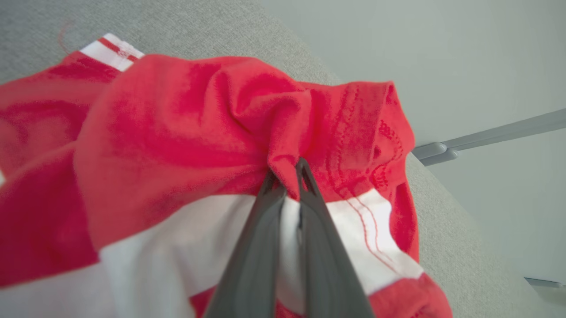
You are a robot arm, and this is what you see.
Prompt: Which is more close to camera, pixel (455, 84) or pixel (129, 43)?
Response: Pixel (129, 43)

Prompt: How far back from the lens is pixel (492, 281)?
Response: 24 centimetres

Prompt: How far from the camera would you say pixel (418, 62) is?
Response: 40 centimetres

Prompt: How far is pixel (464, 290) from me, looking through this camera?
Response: 20 centimetres

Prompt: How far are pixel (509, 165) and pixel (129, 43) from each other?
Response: 74 centimetres

